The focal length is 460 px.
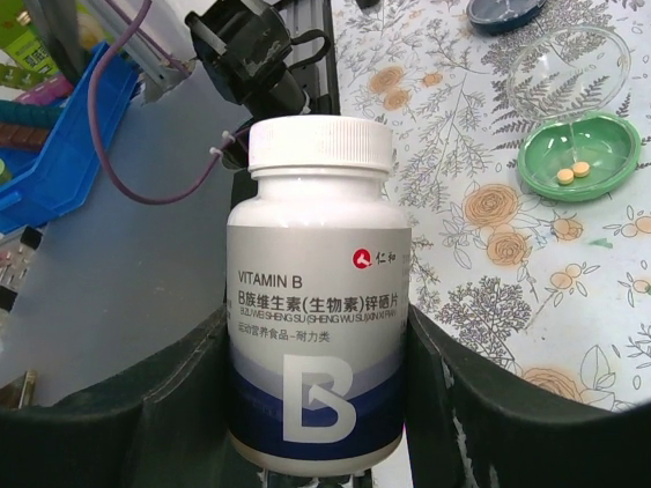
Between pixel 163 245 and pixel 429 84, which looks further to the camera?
pixel 163 245

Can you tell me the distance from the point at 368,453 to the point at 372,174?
6.8 cm

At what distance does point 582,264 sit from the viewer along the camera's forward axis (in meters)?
0.283

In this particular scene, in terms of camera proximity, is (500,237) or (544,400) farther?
(500,237)

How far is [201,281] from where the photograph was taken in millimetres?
452

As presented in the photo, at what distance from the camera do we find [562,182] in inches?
12.26

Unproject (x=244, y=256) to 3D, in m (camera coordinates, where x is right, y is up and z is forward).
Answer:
(-0.020, -0.003, 0.111)

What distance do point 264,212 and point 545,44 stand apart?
397 millimetres

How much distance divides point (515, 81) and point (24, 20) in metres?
0.778

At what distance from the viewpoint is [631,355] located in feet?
0.798

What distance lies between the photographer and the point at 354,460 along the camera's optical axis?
0.352 ft

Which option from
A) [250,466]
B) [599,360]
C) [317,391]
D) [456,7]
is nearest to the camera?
[317,391]

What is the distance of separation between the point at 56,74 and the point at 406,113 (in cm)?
69.6

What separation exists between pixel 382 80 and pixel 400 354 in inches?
16.73

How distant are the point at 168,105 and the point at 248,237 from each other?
70.5 cm

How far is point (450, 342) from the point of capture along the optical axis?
0.107 m

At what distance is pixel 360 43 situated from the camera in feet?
1.806

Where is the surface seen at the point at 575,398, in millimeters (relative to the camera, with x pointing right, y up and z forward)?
(137, -84, 245)

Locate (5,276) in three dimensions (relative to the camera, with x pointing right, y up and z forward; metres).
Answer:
(-0.465, -0.048, 0.650)

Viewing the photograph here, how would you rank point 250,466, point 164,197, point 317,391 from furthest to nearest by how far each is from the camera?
point 164,197, point 250,466, point 317,391

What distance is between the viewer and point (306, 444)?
0.105 metres

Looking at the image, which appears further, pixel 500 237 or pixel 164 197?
pixel 164 197

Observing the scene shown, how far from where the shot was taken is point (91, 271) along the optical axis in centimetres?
56.8
